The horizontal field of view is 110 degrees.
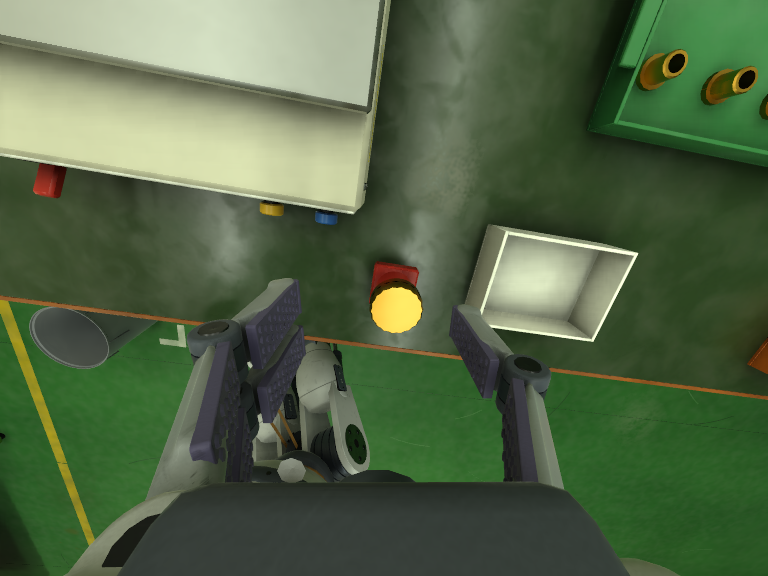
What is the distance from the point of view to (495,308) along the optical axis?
0.290m

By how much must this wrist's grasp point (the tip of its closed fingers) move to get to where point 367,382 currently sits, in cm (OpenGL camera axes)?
(-7.7, -43.9, -118.6)

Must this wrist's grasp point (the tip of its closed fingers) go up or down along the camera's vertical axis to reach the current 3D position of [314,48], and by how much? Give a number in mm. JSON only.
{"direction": "up", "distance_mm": 146}

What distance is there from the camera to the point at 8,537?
5.601ft

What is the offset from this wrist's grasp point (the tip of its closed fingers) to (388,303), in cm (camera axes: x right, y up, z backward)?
(0.7, 0.9, -8.8)

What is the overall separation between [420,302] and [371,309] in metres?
0.040

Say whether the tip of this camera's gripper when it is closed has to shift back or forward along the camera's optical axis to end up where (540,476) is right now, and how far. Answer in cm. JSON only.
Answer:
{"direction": "back", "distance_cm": 7.2}

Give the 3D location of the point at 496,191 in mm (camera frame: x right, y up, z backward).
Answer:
(104, 89, -250)

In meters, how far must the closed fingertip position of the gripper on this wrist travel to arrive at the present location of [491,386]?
0.055

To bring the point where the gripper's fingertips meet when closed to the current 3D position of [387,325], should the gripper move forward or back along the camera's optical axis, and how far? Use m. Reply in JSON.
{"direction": "forward", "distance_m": 0.095}

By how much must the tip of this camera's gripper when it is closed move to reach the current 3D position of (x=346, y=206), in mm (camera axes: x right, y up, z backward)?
(-23, 79, -60)

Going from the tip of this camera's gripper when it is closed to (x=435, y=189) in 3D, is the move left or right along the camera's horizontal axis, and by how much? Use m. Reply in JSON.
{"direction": "right", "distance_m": 0.051}

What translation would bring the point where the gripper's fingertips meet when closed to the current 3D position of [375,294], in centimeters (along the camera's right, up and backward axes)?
(-0.3, 1.6, -8.7)

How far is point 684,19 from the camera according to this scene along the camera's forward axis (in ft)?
0.672

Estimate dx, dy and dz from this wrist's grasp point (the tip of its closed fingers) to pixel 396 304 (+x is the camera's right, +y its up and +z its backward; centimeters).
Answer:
(1.4, 0.8, -8.8)

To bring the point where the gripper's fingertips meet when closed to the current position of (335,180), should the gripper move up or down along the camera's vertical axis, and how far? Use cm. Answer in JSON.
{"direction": "up", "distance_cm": 9.5}

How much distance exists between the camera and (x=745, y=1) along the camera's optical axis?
0.202 metres

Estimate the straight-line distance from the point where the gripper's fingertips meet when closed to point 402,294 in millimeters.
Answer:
89

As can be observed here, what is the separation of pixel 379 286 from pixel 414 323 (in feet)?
0.140

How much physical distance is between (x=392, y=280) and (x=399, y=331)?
0.044 meters
